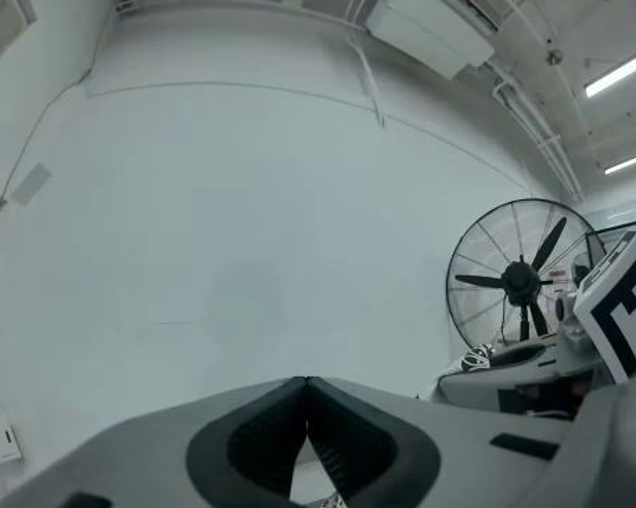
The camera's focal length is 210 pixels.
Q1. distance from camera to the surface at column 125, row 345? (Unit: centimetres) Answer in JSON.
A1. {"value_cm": 50.9}

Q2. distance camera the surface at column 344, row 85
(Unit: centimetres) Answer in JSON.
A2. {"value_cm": 122.0}

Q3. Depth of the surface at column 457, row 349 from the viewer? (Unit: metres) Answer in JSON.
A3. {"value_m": 1.016}

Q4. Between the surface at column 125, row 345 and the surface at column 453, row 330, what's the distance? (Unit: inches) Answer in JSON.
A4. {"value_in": 60.5}

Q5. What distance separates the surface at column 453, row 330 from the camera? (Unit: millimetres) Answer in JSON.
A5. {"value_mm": 1033}

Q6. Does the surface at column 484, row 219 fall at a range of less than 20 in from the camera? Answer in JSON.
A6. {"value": false}

